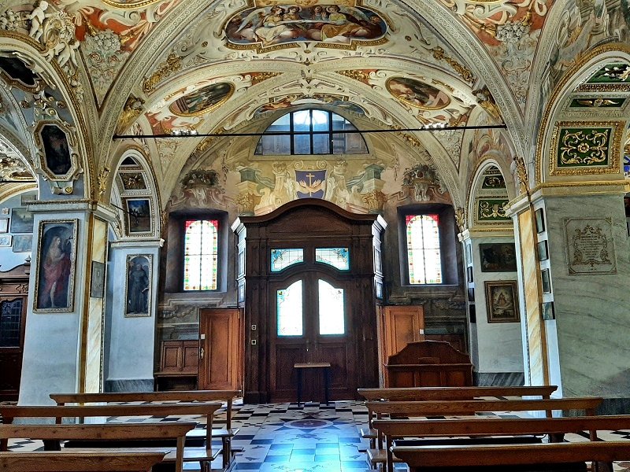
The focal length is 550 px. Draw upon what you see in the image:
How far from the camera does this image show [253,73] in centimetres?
1237

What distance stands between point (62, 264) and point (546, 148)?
864cm

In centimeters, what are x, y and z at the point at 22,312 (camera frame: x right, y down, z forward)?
(-783, 205, 1465)

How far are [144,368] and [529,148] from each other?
1040 centimetres

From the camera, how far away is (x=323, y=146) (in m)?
15.6

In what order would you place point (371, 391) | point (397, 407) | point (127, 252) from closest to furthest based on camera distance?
point (397, 407) → point (371, 391) → point (127, 252)

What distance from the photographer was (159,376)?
547 inches

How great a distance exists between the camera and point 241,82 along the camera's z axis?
12.6 m

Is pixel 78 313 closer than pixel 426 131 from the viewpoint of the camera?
Yes

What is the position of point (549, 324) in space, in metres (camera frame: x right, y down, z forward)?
(3.98, 1.51, 9.31)

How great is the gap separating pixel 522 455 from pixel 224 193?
12724mm

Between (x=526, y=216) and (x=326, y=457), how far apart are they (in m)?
5.84

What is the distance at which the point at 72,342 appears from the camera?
9.27 metres

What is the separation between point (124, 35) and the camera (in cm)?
930

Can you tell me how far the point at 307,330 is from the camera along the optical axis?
12.5m

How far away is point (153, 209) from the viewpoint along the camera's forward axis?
14.4m

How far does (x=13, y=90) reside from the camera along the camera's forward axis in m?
8.77

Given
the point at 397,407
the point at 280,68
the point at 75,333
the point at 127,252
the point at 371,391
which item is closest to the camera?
the point at 397,407

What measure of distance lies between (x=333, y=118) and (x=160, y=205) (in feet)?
17.9

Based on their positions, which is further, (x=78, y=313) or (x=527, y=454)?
(x=78, y=313)

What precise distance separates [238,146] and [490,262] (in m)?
7.47

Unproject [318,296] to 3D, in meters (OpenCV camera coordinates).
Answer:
(0.08, 1.40, 12.71)

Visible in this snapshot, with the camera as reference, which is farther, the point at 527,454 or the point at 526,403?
the point at 526,403
